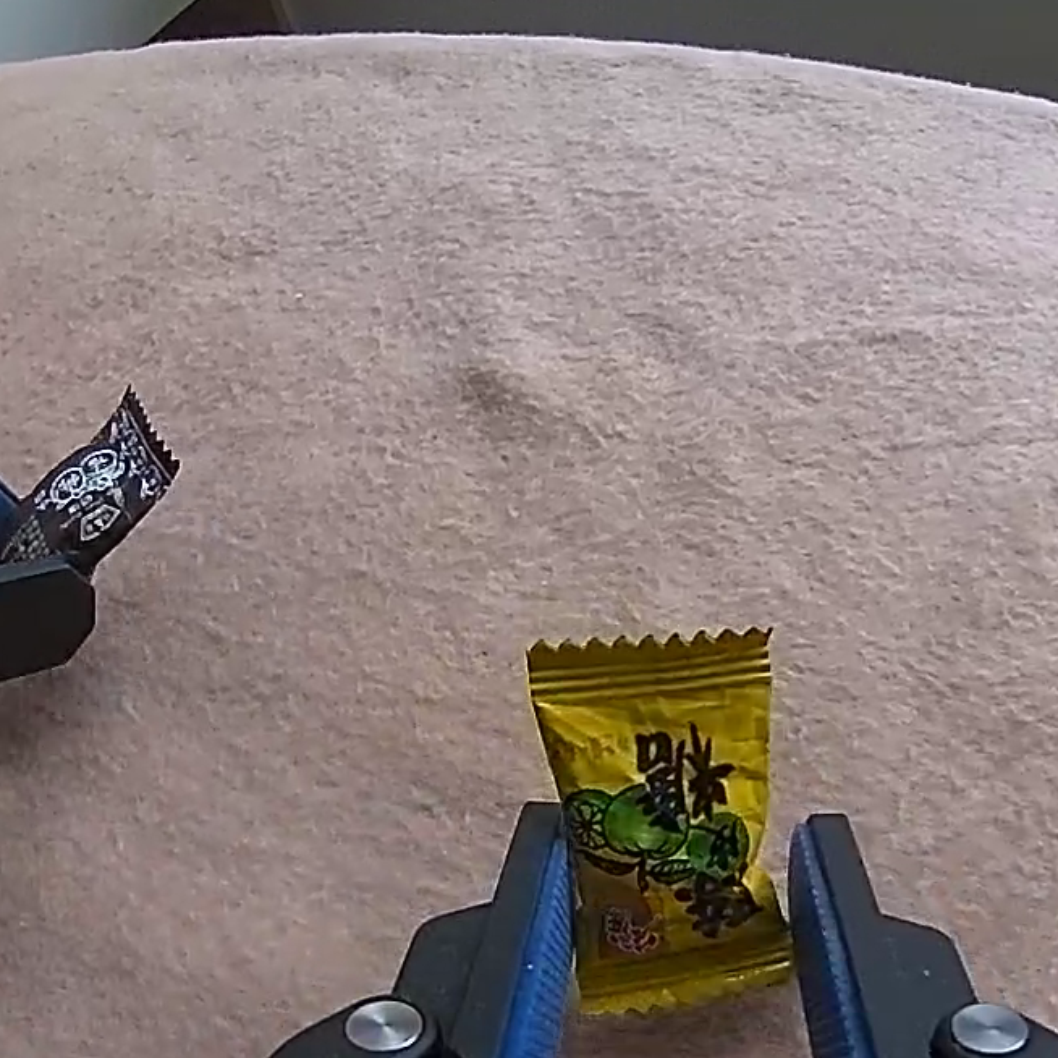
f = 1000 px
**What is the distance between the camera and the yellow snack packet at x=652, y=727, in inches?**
I'd estimate 4.4 in.

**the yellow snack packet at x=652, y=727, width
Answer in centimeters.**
My estimate is 2.3 cm.

